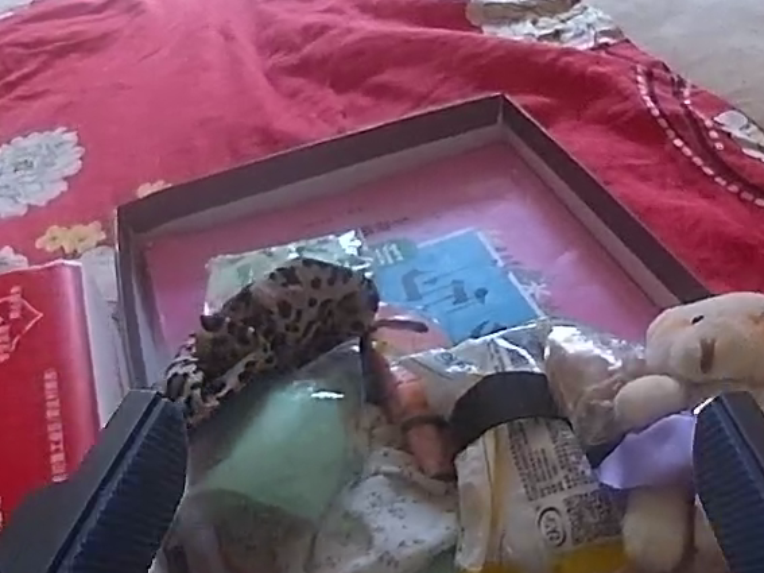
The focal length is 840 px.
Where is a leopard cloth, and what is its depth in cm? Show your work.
Location: (276, 325)
Endpoints: (242, 290), (284, 370)
Apparent size = sqrt((284 - 242)^2 + (370 - 290)^2) = 90 px
Real size: about 3.1 cm
Depth = focal length * real size / apparent size = 840 * 3.1 / 90 = 28.9 cm
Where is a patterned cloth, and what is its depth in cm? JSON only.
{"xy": [371, 534], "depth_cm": 23.6}
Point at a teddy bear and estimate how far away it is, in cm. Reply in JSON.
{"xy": [721, 366], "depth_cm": 24.1}
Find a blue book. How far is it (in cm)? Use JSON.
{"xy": [465, 271], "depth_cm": 39.4}
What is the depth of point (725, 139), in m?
0.44
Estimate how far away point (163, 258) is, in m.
0.41
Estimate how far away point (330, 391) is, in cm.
26.8
